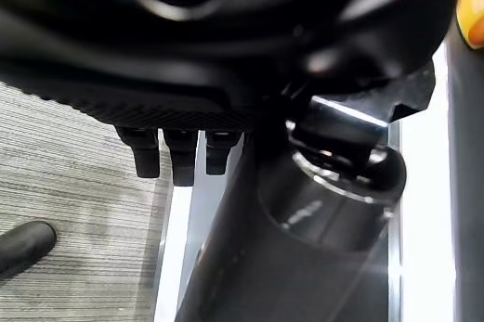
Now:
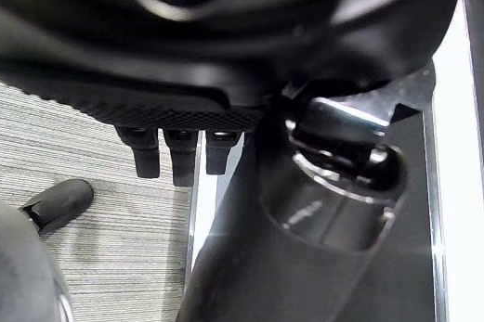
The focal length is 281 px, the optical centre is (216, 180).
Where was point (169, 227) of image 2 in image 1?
[140, 270]
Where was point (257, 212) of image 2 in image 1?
on the gripper
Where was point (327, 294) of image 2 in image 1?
on the gripper
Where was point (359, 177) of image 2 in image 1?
on the gripper
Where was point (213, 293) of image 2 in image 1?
on the gripper
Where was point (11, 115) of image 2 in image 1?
out of view
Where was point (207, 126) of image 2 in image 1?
on the gripper
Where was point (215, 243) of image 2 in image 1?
on the gripper
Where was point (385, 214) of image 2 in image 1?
on the gripper
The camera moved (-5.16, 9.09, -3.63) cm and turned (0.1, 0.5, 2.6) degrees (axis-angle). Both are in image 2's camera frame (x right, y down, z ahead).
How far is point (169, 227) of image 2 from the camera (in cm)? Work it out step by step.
Same point in image 1: (140, 270)
Lens distortion: small
Corrected for the turn = (140, 270) rotated by (-0.1, -0.5, -2.6) degrees = (142, 274)
Parallax in y = 274 - 227 = 47 px
Pixels from centre = 274 - 180 = 94 px
Depth = (focal length * move down - pixels from centre * move ahead) / parallax = (281 * 9.09 - 94 * (-3.63)) / 47 = (2554.29 - (-341.22)) / 47 = 2895.51 / 47 = 61.6 cm
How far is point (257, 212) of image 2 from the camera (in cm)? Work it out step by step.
Same point in image 1: it moves with the camera, so can't triangulate
Estimated depth ~ 6.4 cm
